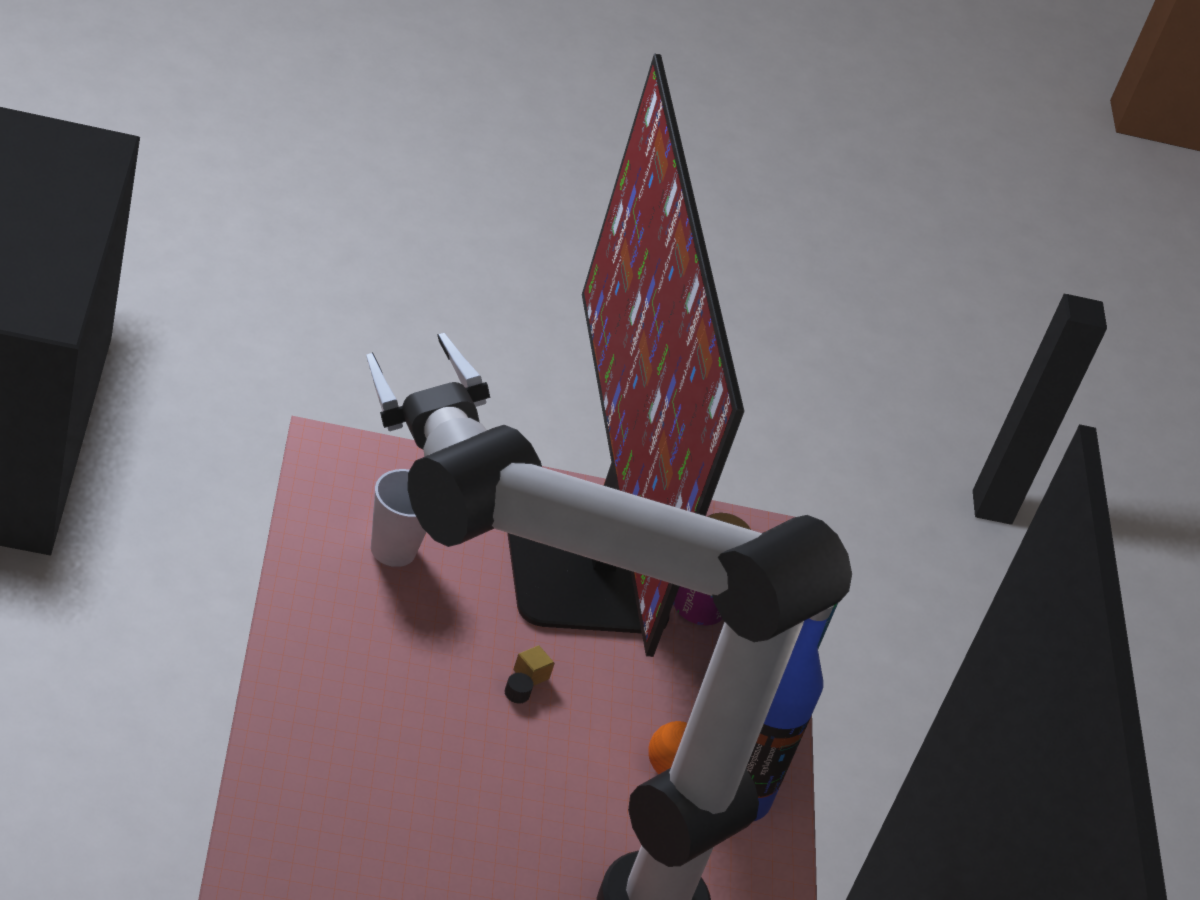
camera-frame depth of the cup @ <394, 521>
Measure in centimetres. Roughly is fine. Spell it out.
Two hundred seventy-six centimetres
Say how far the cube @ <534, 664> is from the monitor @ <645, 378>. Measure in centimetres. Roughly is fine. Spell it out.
Thirty-two centimetres
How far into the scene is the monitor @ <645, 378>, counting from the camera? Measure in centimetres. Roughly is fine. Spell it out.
Two hundred sixty-nine centimetres
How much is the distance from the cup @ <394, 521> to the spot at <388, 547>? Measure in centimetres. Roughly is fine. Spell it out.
Five centimetres
